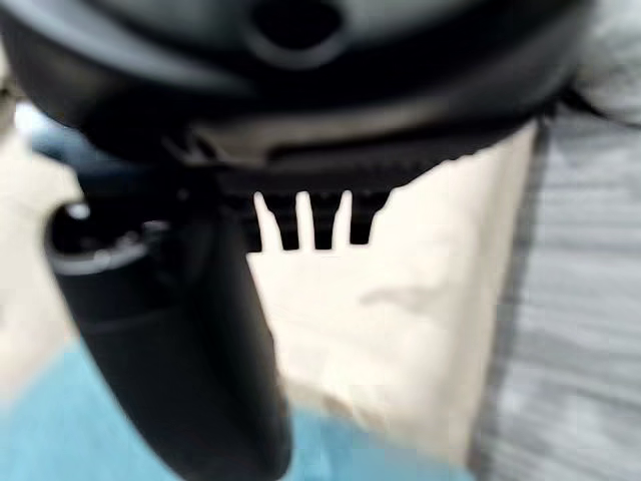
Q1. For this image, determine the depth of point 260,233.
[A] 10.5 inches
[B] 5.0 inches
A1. B

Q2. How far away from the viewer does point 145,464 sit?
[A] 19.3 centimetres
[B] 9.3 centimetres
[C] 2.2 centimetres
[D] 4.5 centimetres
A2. A

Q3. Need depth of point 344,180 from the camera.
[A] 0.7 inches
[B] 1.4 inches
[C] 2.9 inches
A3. C

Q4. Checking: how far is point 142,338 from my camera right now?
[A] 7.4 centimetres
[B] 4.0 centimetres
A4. A

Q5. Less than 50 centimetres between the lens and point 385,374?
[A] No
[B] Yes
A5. B

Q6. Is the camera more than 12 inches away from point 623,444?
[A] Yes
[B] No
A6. A

